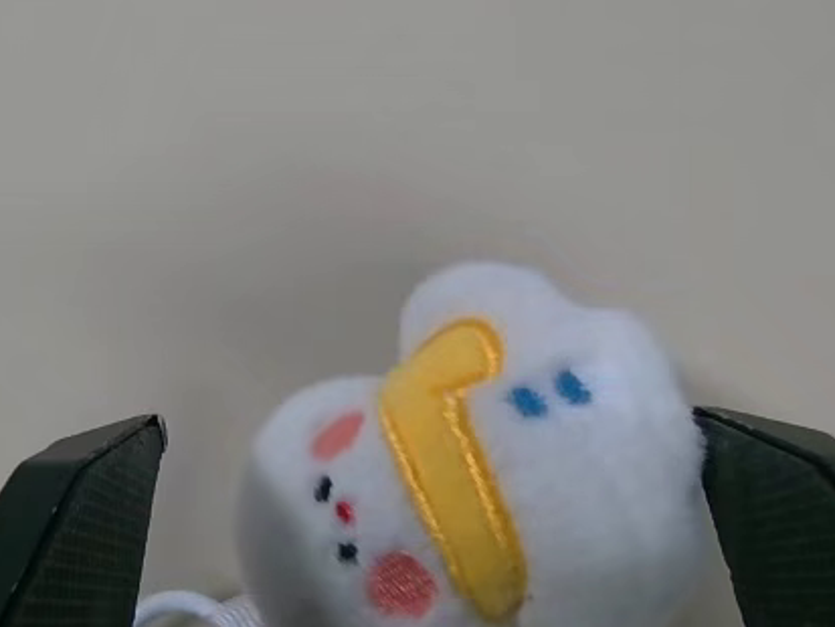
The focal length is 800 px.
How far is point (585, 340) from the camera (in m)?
0.095
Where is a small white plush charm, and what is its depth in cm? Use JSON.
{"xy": [476, 484], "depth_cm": 9.0}
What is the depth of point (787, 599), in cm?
7.9
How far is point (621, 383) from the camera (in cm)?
9.3
